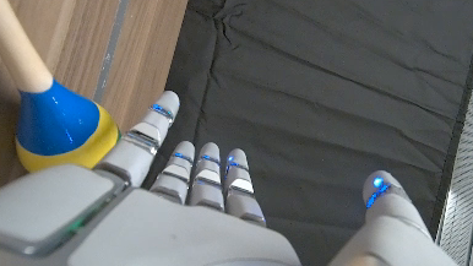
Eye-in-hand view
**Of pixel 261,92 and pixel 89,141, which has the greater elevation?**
pixel 261,92

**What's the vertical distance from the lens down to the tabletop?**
~12.0 centimeters

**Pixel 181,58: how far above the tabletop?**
~0.0 centimeters

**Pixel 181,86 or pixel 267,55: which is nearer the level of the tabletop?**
pixel 181,86

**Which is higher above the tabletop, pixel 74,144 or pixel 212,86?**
pixel 212,86

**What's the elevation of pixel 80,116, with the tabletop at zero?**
~3.9 centimeters

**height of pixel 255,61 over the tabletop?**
~16.2 centimeters

